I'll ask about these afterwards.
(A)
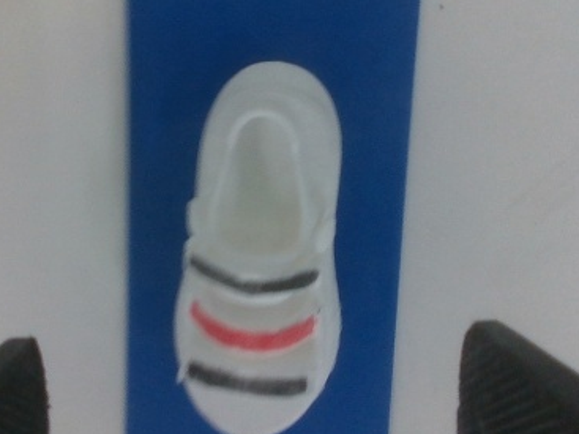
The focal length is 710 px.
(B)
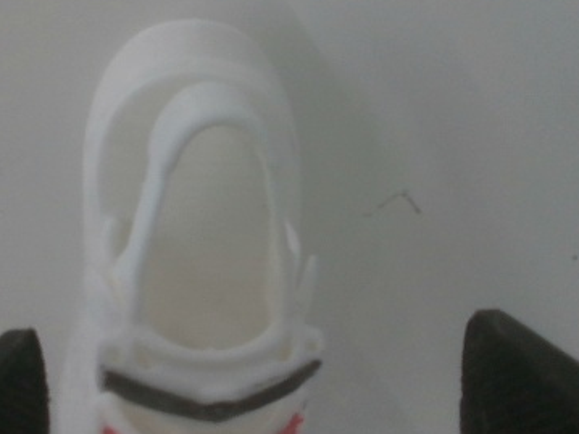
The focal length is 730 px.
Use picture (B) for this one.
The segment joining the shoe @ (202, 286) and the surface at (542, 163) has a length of 10 centimetres.
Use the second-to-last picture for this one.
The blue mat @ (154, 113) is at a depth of 24 centimetres.
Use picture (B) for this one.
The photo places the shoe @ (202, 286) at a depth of 16 centimetres.
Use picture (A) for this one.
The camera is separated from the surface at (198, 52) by 24 centimetres.
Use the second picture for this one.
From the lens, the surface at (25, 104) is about 16 centimetres away.
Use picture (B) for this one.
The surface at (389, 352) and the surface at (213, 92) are 9 centimetres apart.
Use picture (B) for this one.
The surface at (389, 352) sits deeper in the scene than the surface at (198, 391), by 6 centimetres.
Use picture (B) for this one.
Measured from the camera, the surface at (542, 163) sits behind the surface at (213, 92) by 4 centimetres.
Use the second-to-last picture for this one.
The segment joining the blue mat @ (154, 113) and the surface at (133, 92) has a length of 1 centimetre.
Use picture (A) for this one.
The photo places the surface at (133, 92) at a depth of 24 centimetres.
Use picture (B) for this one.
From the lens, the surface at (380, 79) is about 18 centimetres away.
